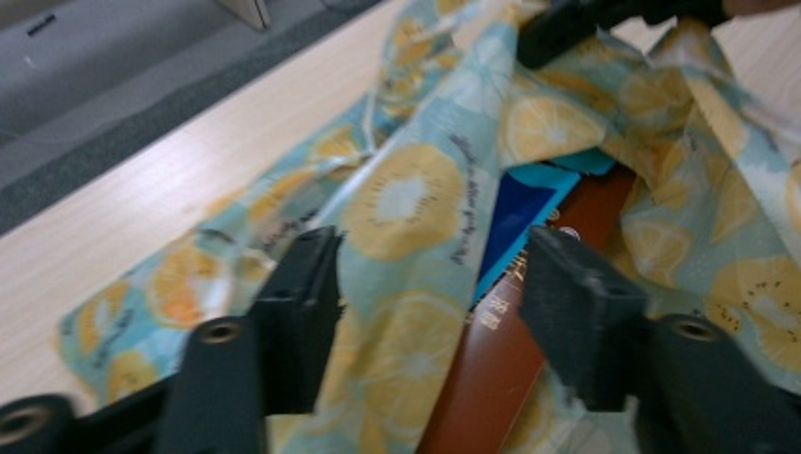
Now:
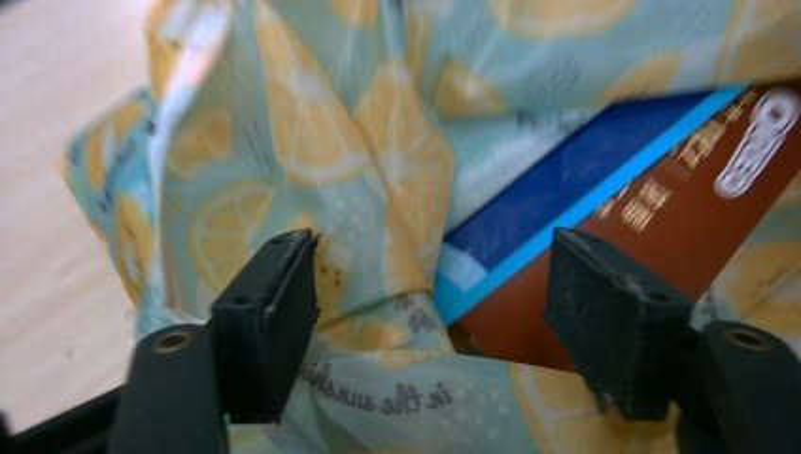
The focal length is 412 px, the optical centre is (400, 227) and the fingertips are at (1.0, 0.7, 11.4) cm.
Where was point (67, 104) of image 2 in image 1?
[63, 293]
